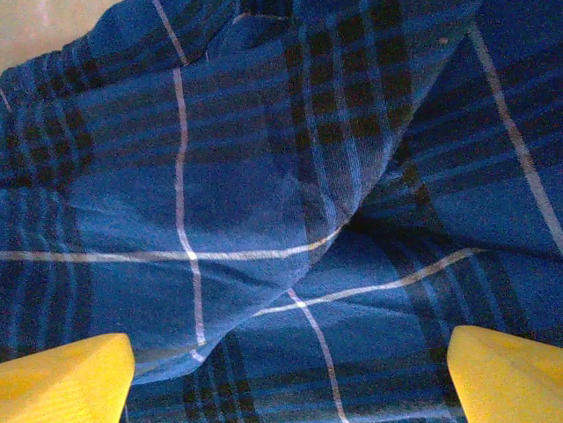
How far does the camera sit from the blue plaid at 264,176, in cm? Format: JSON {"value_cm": 12.3}
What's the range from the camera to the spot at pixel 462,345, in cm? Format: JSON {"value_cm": 8.6}
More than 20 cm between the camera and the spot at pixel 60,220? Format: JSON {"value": false}
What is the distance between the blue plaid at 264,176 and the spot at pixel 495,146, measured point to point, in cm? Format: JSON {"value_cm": 8.9}
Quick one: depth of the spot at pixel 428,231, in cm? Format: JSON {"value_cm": 14.9}
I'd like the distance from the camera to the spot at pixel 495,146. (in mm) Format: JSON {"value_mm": 130}
